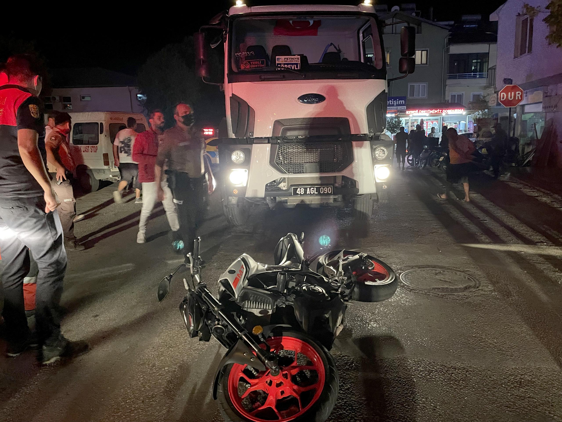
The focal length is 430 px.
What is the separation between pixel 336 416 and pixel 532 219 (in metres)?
6.78

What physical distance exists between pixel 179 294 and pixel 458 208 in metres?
6.59

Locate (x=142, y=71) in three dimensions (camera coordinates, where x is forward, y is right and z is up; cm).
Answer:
(4116, -1330, 1343)

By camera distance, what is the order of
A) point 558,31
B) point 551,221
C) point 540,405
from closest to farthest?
point 540,405 → point 551,221 → point 558,31

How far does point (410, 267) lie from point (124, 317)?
335 cm

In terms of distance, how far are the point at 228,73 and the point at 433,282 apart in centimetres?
421

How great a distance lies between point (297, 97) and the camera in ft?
20.8

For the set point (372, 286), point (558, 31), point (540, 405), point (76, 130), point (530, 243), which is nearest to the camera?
point (540, 405)

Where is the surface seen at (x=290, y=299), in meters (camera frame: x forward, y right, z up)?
(2.89, 0.06, -0.59)

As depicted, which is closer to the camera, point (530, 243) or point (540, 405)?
point (540, 405)

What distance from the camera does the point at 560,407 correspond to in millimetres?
2648

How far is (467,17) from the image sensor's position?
49.2 m

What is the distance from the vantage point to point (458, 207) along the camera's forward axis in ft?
29.7

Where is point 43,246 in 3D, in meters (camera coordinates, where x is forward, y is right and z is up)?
(3.29, -1.83, -0.27)

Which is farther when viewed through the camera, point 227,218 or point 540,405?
point 227,218

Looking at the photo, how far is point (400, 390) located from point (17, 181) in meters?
3.17

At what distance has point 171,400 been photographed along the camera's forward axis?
287 centimetres

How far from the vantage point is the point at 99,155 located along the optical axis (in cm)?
1234

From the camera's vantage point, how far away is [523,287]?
4.59 meters

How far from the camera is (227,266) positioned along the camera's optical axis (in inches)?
215

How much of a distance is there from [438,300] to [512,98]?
1301 centimetres

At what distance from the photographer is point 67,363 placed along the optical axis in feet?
11.0

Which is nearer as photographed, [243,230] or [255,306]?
[255,306]
